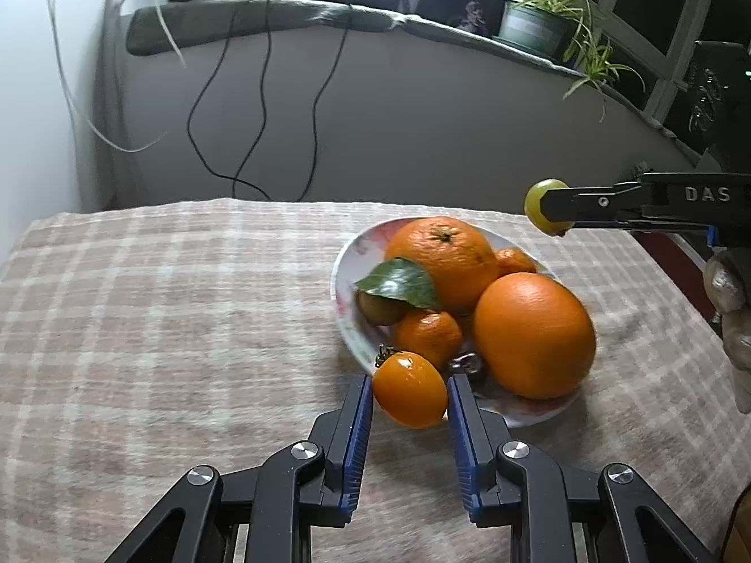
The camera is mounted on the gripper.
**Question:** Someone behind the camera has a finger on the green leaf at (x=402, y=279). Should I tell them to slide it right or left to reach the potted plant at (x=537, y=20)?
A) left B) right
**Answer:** B

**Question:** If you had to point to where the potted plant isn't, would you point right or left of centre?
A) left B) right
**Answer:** A

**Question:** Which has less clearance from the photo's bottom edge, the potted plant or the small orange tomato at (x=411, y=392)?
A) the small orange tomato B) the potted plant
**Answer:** A

